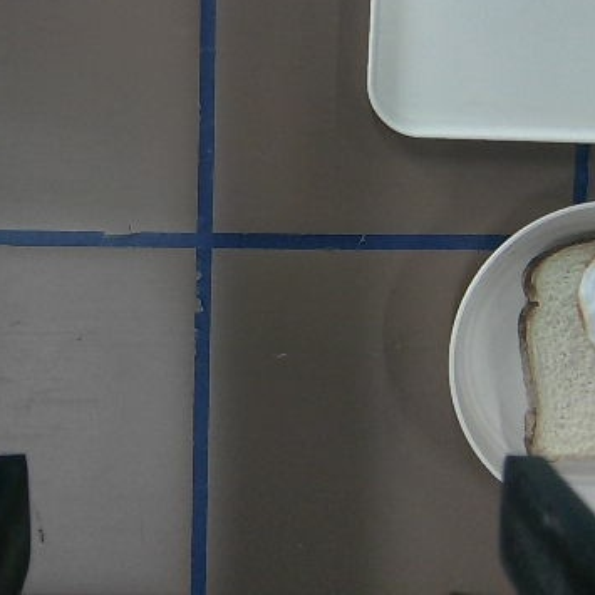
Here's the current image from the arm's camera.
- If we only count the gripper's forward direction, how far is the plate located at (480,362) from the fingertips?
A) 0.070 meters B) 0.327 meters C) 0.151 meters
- B
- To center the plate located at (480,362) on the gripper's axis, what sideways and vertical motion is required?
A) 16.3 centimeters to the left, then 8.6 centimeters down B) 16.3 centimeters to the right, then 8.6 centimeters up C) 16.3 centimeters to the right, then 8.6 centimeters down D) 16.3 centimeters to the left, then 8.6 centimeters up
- C
